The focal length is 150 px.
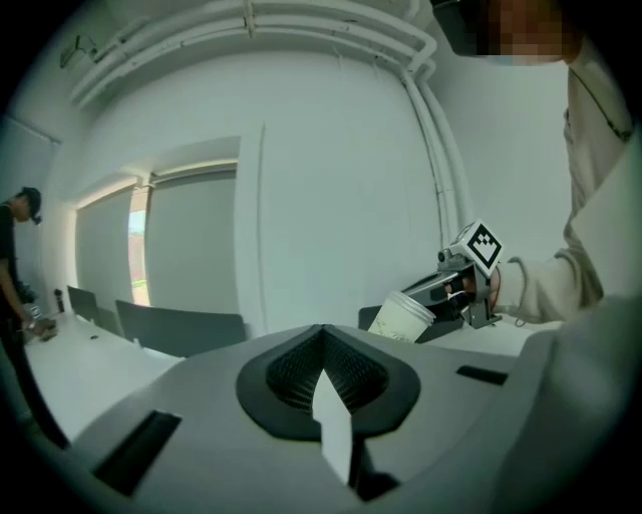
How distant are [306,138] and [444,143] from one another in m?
0.994

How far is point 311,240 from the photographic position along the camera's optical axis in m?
0.631

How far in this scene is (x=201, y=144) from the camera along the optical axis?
520 millimetres

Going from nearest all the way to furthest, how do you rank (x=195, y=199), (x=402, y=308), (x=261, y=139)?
(x=402, y=308), (x=261, y=139), (x=195, y=199)

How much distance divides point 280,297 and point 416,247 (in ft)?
2.390

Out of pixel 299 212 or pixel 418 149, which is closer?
pixel 299 212

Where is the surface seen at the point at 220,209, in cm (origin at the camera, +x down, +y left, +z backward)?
(-24.1, 53.9, -69.8)

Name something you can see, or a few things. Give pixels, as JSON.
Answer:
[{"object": "bright window", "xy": [136, 252]}]

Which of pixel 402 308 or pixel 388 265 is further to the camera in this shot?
pixel 388 265

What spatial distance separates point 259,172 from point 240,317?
60.7 cm

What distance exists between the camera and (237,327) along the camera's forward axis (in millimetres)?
489

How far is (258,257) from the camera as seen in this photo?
23.11 inches

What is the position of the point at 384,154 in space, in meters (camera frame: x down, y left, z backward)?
(-0.547, -0.340, -0.700)

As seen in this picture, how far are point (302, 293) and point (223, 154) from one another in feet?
2.561

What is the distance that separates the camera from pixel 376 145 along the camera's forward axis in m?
0.692

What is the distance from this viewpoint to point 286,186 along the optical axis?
2.000ft

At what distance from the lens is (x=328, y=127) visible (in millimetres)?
641

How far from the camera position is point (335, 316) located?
65.1cm
